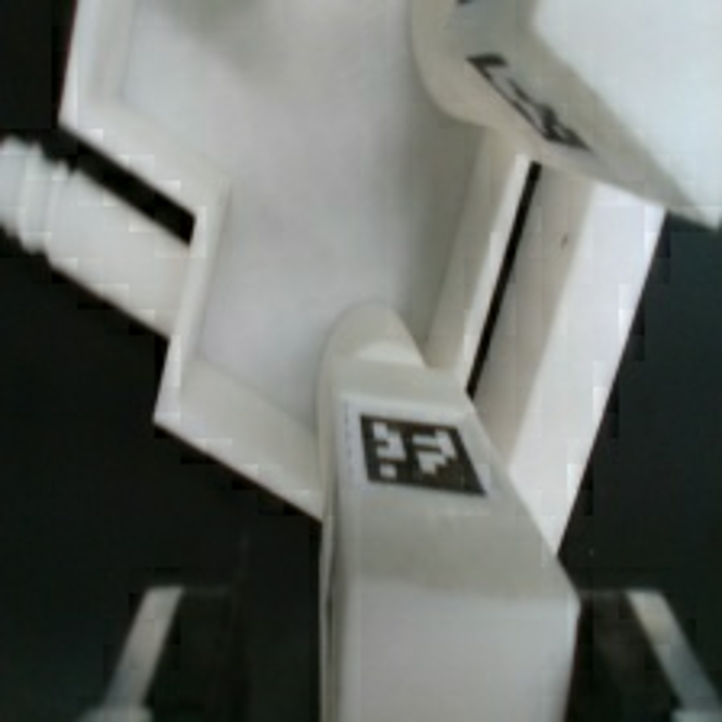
In camera coordinates, the spot at (452,449) has a depth of 0.098 metres.
The camera's distance to the spot at (49,336) comes out to 0.146 metres.
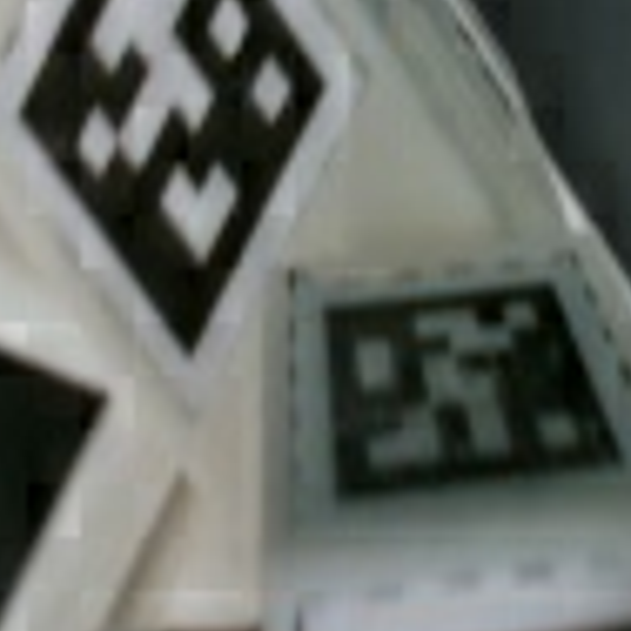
In camera coordinates, the spot at (43,285) has a depth of 0.116 metres.
The camera's distance to the spot at (23,130) comes out to 0.109 metres.
